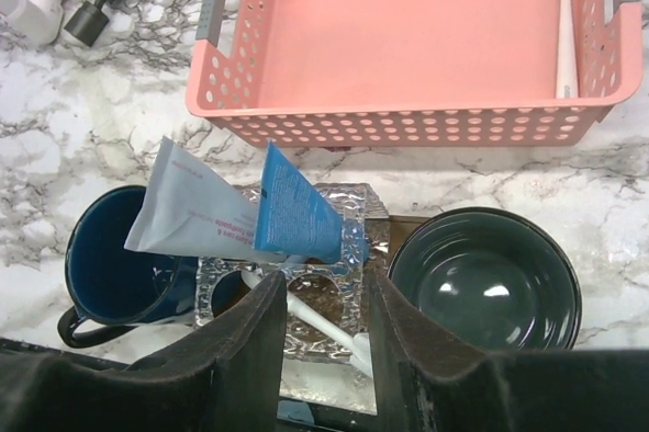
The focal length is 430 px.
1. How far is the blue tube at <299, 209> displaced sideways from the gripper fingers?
15 mm to the left
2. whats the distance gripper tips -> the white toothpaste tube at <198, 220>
around 86 mm
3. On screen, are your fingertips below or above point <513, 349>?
above
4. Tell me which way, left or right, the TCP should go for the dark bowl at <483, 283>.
right
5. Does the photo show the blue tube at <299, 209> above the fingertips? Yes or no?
yes
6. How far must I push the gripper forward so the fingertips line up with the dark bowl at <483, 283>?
around 71 mm
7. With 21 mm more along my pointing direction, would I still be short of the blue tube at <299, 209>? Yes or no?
yes
